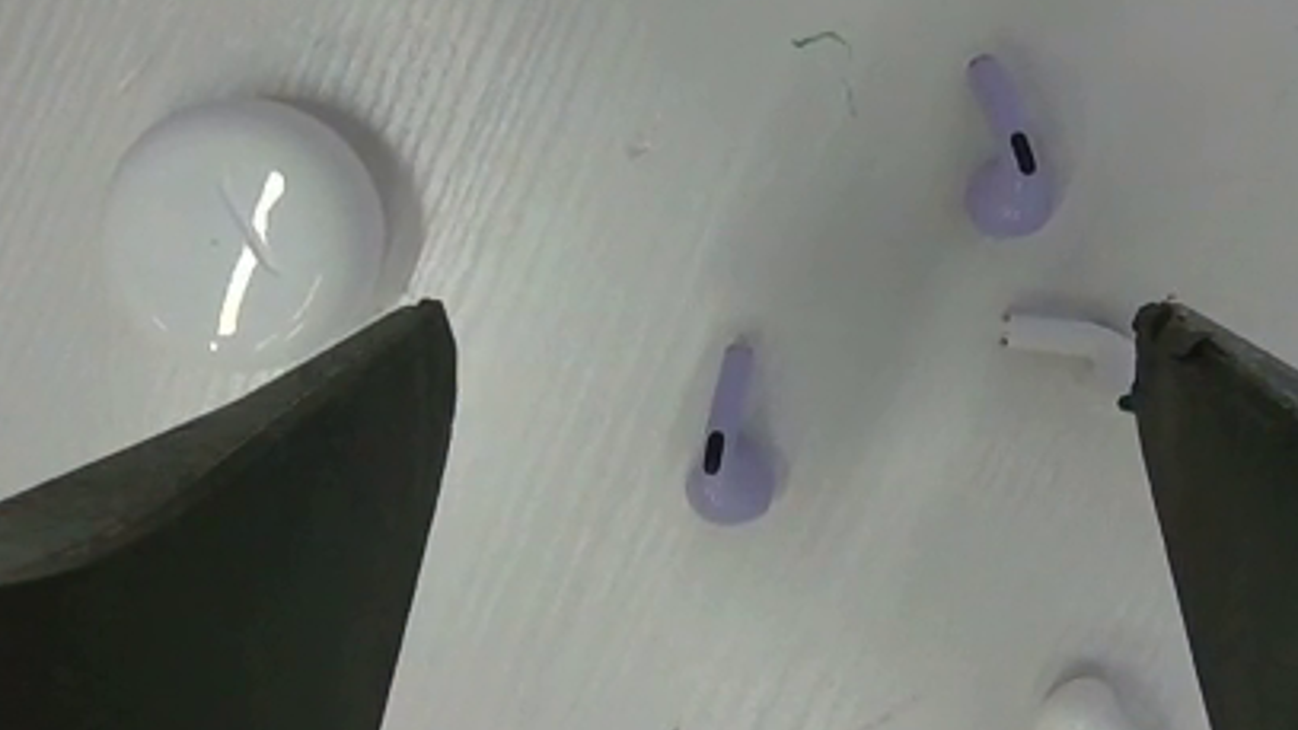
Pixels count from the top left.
Question: If the camera were pointing due north, would the lilac earbud near (x=1009, y=199) be east or west of the white round disc?
Answer: east

Question: Suppose a robot must pull the lilac earbud near (x=1009, y=199), not push it, so it lines up with the image centre. Which side of the lilac earbud near (x=1009, y=199) should the gripper hold, right or left?
Answer: left

Question: In an unaltered print of this photo, which half, right or left, should you tell a friend to check for the white round disc?
Answer: left

